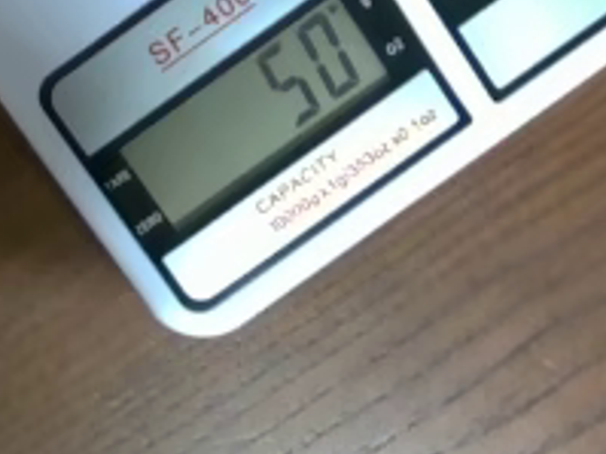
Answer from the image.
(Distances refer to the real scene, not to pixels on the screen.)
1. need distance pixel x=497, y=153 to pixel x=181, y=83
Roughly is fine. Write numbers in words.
seven centimetres
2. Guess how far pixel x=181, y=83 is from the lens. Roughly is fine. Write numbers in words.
nineteen centimetres
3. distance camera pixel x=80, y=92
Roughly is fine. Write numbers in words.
nineteen centimetres
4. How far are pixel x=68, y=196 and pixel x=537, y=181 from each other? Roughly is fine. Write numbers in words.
ten centimetres
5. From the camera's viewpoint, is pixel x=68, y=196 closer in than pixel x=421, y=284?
yep
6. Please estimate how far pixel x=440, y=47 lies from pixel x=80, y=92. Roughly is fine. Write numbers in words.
seven centimetres
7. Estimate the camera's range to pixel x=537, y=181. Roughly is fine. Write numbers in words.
twenty-three centimetres
